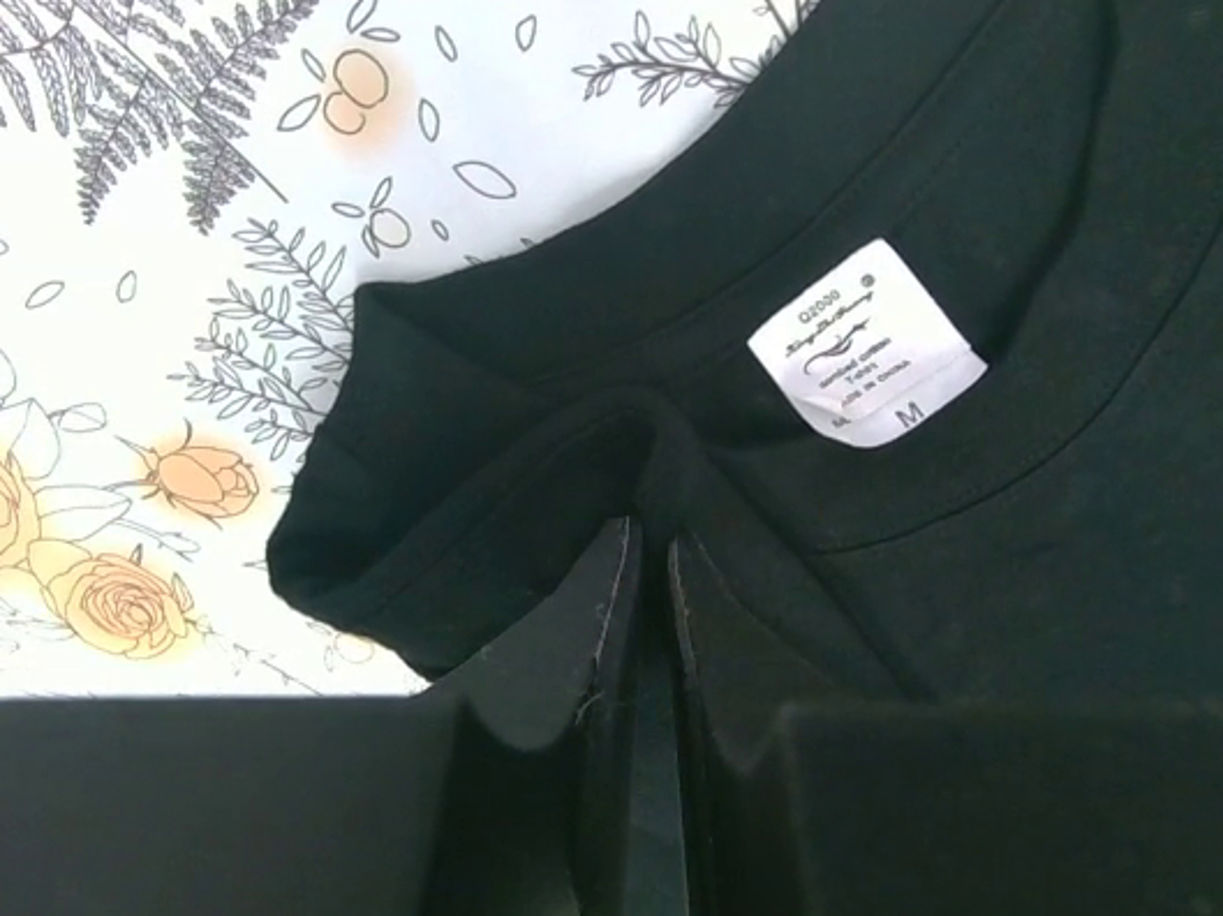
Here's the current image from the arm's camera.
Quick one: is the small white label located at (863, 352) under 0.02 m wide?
no
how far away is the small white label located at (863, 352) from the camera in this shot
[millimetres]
roughly 160 mm
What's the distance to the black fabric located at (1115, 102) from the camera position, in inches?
roughly 5.7 in
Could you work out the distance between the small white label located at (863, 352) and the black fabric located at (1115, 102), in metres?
roughly 0.056 m
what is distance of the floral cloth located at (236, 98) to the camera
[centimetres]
roughly 14.4 cm
